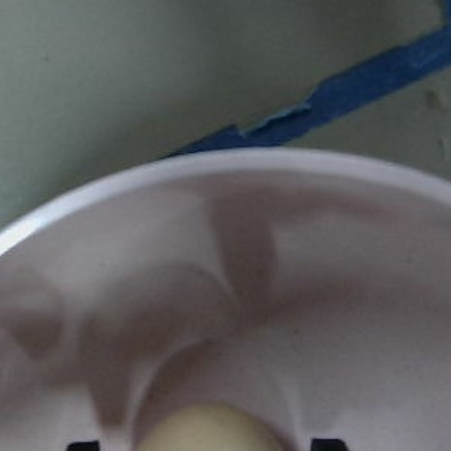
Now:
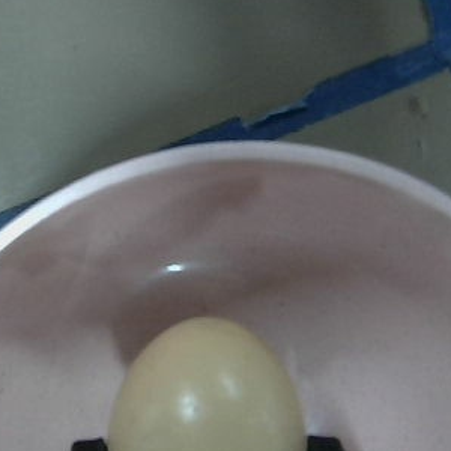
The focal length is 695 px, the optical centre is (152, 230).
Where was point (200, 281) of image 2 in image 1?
[202, 312]
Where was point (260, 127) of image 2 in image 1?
[259, 133]
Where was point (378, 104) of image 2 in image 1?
[390, 101]
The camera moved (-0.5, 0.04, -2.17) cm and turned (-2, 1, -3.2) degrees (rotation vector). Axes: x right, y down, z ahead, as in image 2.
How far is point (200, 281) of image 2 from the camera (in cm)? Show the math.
Match in image 1: (202, 312)
Lens distortion: small
Without the rotation = (202, 312) rotated by (2, -1, 3.2) degrees = (186, 290)
Disparity in x = 186 - 200 = -14 px
Pixels from centre = 186 - 152 = 34 px
Depth = (focal length * move right - pixels from centre * move ahead) / disparity = (695 * (-0.5) - 34 * (-2.17)) / (-14) = (-347.5 - (-73.78)) / (-14) = -273.72 / (-14) = 19.6 cm
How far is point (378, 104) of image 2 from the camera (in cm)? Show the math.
Match in image 1: (390, 101)
Lens distortion: small
Without the rotation = (390, 101) rotated by (2, -1, 3.2) degrees = (386, 90)
Disparity in y = 90 - 104 = -14 px
Pixels from centre = 90 - 230 = -140 px
Depth = (focal length * move down - pixels from centre * move ahead) / disparity = (695 * 0.04 - (-140) * (-2.17)) / (-14) = (27.8 - 303.8) / (-14) = -276 / (-14) = 19.7 cm
